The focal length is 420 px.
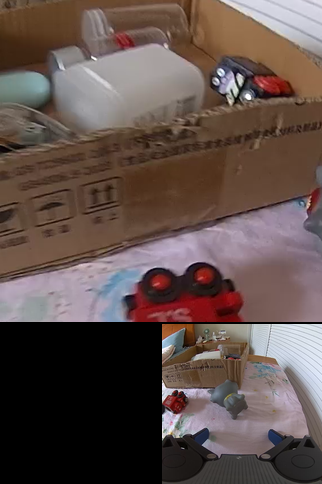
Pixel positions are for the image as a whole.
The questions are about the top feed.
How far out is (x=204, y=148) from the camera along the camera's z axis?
0.208 m

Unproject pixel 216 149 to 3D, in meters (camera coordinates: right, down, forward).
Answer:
(0.027, -0.006, 0.211)

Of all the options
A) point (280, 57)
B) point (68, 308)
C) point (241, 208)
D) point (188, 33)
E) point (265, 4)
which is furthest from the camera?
point (265, 4)

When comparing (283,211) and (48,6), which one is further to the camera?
(48,6)

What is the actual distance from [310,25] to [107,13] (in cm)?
34.4

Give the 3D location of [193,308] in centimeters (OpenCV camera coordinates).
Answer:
(1.4, 6.2, 17.2)

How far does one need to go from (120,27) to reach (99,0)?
4.3 cm

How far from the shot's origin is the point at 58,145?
0.175m

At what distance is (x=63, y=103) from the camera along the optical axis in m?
0.280

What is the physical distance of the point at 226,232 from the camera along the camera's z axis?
0.804 feet

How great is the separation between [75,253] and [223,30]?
0.259 m

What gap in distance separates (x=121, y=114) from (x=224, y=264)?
10.6cm

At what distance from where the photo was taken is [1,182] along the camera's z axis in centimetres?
17.2

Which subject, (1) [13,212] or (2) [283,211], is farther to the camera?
(2) [283,211]

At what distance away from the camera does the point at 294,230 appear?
0.253 m

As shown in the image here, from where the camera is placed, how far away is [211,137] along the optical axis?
205mm

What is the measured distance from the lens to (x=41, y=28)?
14.84 inches
